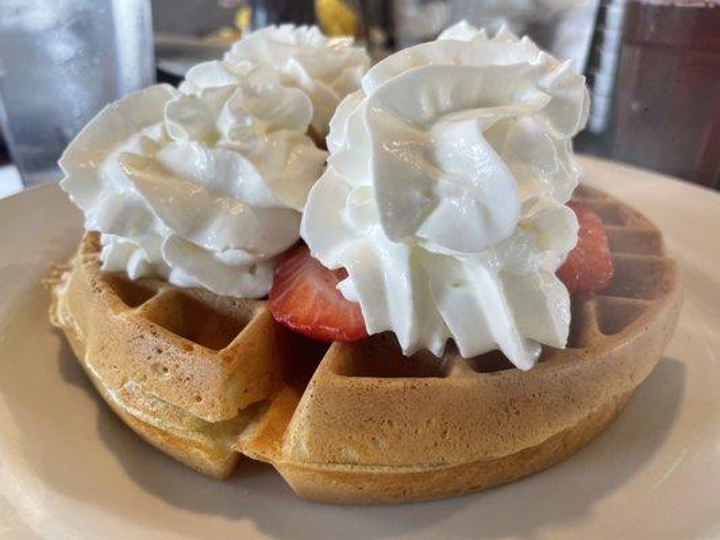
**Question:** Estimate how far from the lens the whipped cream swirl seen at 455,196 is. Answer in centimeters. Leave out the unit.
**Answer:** 28.5

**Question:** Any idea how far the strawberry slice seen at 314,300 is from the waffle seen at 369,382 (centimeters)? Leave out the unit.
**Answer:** 3.1

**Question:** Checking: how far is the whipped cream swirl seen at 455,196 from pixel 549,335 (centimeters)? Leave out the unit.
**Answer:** 4.5

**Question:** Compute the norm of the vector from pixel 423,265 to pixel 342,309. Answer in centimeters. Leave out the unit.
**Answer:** 2.6

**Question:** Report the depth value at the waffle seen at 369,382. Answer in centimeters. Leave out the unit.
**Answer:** 28.8

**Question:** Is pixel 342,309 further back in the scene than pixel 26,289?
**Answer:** Nope

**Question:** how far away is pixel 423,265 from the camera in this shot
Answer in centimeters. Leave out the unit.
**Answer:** 29.6

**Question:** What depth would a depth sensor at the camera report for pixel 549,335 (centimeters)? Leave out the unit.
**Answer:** 29.6

